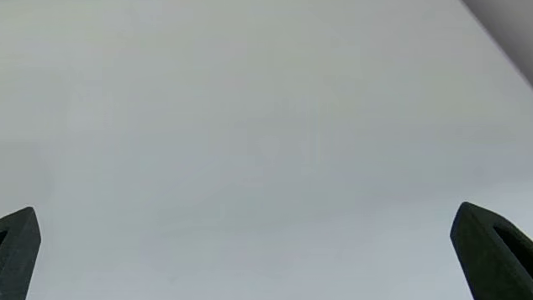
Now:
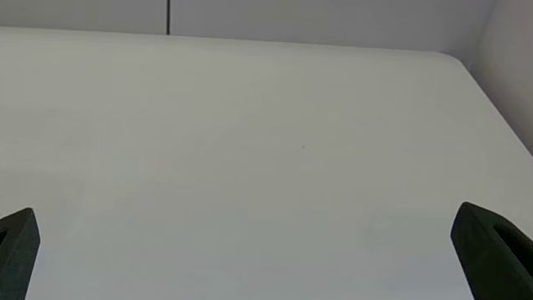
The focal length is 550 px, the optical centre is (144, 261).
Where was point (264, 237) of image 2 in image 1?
[242, 170]
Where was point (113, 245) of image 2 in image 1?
[99, 198]
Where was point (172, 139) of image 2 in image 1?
[145, 84]
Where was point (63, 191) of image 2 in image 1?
[46, 152]
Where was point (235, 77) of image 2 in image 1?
[201, 11]
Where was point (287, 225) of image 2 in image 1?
[263, 155]
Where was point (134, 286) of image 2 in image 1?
[123, 234]
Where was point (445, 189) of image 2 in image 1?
[416, 98]
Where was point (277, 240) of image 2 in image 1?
[254, 171]
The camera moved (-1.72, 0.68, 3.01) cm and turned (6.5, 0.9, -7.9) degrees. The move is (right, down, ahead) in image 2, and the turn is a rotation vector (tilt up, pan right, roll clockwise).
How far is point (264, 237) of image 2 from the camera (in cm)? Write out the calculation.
Match in image 1: (242, 170)
Lens distortion: small
Without the rotation = (242, 170) rotated by (-6.5, -0.9, 7.9) degrees = (239, 247)
Disparity in x = 239 - 264 = -25 px
Pixels from centre = 239 - 144 = 95 px
Depth = (focal length × move right - pixels from centre × move ahead) / disparity = (550 × (-1.72) - 95 × 3.01) / (-25) = (-946 - 285.95) / (-25) = -1231.95 / (-25) = 49.3 cm
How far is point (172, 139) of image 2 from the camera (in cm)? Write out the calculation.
Match in image 1: (145, 84)
Lens distortion: small
Without the rotation = (145, 84) rotated by (-6.5, -0.9, 7.9) degrees = (156, 152)
Disparity in x = 156 - 172 = -16 px
Pixels from centre = 156 - 144 = 12 px
Depth = (focal length × move right - pixels from centre × move ahead) / disparity = (550 × (-1.72) - 12 × 3.01) / (-16) = (-946 - 36.12) / (-16) = -982.12 / (-16) = 61.4 cm
